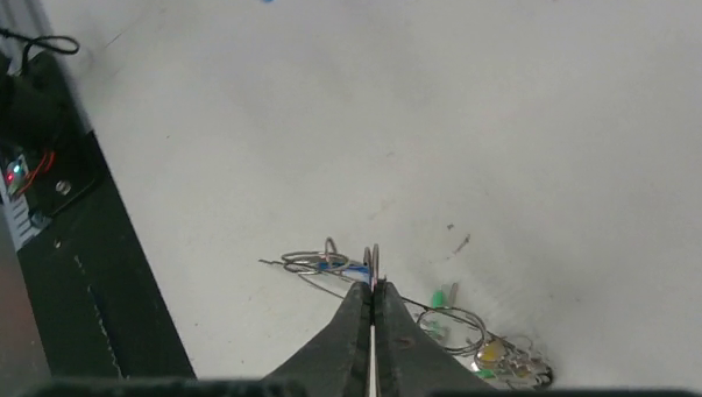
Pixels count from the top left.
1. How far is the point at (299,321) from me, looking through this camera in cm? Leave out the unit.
38.0
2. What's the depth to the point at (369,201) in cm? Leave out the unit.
39.3
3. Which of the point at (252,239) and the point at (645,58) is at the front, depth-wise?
point at (645,58)
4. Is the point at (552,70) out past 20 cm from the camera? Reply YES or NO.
YES
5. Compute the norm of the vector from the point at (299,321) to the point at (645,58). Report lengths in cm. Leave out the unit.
31.8
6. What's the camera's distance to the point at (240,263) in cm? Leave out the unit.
41.5
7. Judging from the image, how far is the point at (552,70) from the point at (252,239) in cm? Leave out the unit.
27.0
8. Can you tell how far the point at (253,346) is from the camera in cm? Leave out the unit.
38.7
